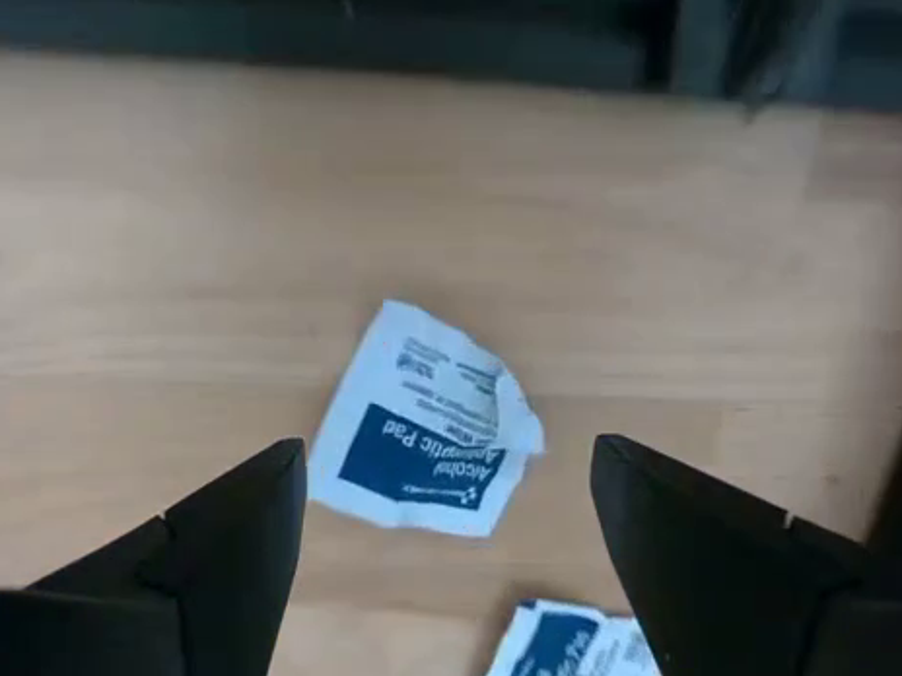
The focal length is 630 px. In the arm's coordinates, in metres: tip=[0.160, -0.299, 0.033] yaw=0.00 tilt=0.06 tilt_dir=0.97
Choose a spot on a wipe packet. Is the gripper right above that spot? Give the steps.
Wipe packet: at (422, 445)
Going straight down, the gripper lands at: (430, 401)
Error right in the image ≈ -0.002 m
Error up in the image ≈ -0.011 m
Image right, in the arm's axes = (cos(yaw), sin(yaw)) = (cos(0.00), sin(0.00)) = (1.000, 0.000)
Image up, in the arm's axes = (-sin(yaw), cos(yaw)) = (0.000, 1.000)
Move = error right * image right + error up * image up = -0.002 * (1.000, 0.000) + (-0.011) * (0.000, 1.000) = (-0.002, -0.011) m
Goal = tip + move = (0.160, -0.299) + (-0.002, -0.011) = (0.158, -0.310) m
Distance to move = sqrt((-0.002)^2 + (-0.011)^2) = 0.011 m
Lined up (within 0.02 m)? 0.011 < 0.02, so yes
